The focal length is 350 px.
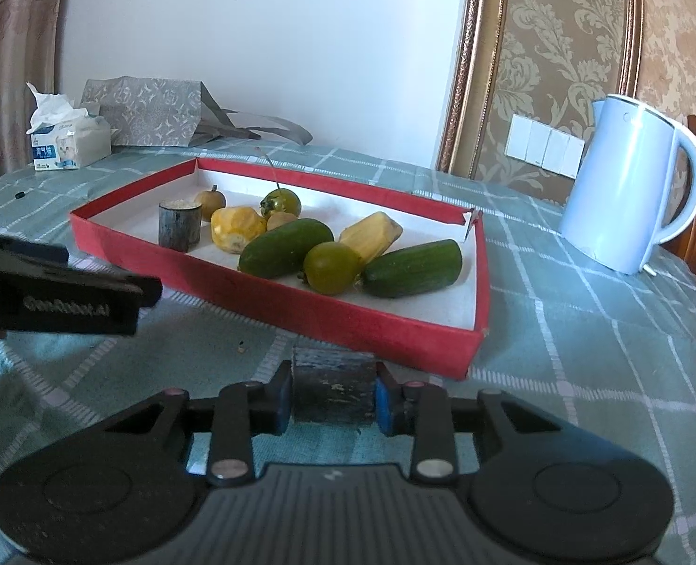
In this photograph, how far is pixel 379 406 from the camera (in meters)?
0.113

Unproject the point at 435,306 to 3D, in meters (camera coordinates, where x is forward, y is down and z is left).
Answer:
(0.237, 0.016, -0.061)

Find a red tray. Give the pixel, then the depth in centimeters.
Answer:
(371,326), 17.7 centimeters

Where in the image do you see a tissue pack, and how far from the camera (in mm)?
[68,141], 381 mm

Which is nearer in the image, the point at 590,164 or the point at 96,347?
the point at 96,347

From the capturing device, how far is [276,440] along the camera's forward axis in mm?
137

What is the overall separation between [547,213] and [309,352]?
20.64 inches

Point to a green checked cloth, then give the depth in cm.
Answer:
(578, 371), 20.1 cm

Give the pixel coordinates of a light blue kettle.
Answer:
(634, 185)

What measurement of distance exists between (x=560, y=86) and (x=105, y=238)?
77.1cm

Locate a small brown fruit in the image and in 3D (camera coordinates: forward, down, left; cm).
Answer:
(212, 203), at (28.4, -6.9, 11.7)

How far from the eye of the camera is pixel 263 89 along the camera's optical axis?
0.723 m

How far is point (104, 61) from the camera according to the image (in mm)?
709

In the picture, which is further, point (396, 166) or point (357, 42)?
point (357, 42)

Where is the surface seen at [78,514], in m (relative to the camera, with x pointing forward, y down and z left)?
(0.033, 0.037, 0.042)

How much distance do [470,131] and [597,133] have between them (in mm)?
281

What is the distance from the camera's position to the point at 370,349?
0.187 meters

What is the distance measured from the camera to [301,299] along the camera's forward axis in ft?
0.588

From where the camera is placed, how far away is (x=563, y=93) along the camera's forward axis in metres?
0.531

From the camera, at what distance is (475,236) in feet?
0.951

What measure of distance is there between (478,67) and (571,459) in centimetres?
69.2

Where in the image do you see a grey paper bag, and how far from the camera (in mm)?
[148,110], 483 mm

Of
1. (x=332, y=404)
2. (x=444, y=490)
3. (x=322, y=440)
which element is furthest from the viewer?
(x=322, y=440)
